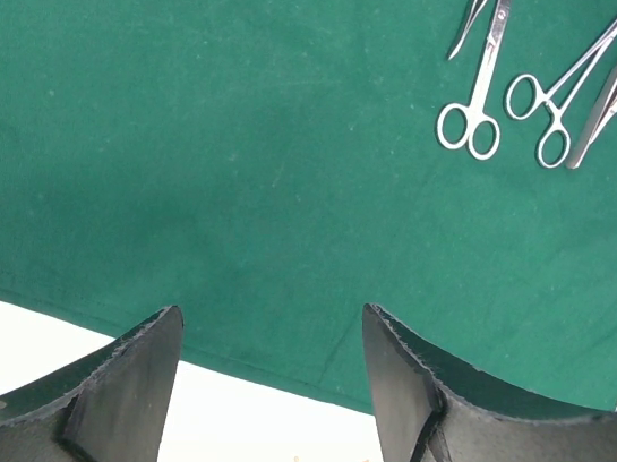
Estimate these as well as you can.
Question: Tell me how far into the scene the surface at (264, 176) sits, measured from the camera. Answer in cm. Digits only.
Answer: 24.4

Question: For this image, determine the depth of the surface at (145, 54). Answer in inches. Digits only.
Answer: 8.3

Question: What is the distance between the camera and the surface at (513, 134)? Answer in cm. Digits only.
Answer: 30.6

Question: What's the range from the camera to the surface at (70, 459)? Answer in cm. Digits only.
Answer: 7.0

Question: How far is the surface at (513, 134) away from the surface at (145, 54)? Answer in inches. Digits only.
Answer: 9.4

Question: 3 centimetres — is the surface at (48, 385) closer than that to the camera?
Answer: nope

